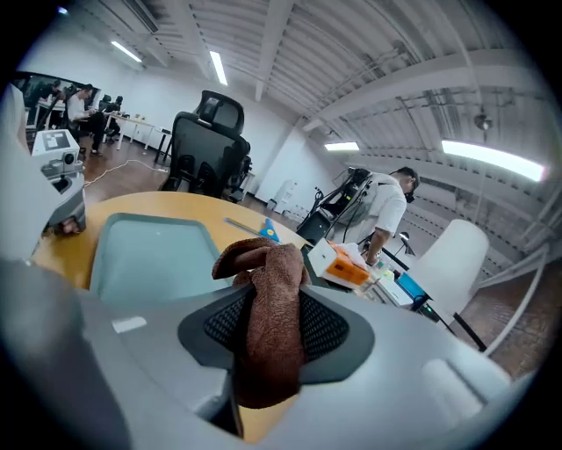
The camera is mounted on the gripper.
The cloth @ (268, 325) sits 7.1 cm from the camera.
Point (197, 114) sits 56.0 cm from the camera.
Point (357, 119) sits 219.6 cm from the camera.
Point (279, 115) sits 346.6 cm from the camera.
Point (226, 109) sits 55.4 cm from the camera.
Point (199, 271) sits 23.5 cm from the camera.
